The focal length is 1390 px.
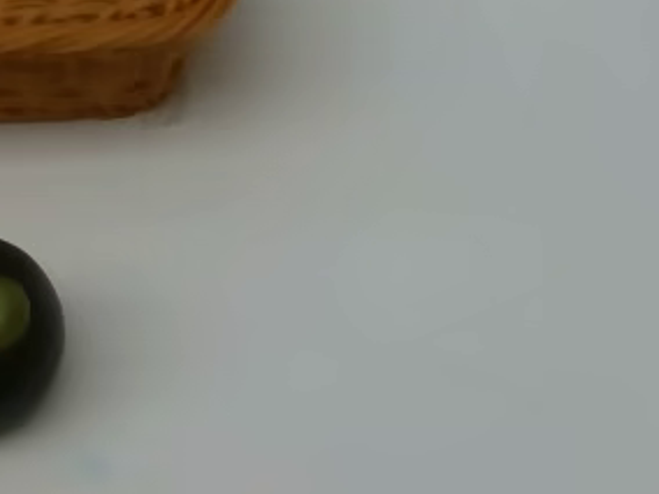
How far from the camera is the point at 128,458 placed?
444mm

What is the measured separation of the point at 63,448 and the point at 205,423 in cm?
4.5

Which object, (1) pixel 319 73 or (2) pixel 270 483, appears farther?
(1) pixel 319 73

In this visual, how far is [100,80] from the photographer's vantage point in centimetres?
52.0

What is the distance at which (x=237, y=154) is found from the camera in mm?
537

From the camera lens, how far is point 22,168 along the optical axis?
1.745ft

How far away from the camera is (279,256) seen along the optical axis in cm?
50.1

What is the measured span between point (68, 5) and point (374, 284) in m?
0.192

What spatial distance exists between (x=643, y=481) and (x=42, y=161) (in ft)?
0.830

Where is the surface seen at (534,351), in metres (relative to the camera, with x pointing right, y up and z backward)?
(0.070, -0.035, -0.470)

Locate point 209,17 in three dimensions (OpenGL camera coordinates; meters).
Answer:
(-0.042, 0.080, -0.491)

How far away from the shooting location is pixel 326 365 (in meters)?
0.467

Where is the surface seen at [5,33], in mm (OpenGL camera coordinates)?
(-109, 72, -480)

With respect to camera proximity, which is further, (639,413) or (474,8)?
(474,8)

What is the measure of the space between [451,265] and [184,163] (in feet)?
0.368

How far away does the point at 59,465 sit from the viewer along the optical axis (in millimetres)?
443

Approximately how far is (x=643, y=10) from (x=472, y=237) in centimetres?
15.7

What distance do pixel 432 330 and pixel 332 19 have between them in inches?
6.85

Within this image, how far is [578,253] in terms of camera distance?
1.641 feet

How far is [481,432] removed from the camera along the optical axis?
44.8 centimetres

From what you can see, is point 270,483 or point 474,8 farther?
point 474,8
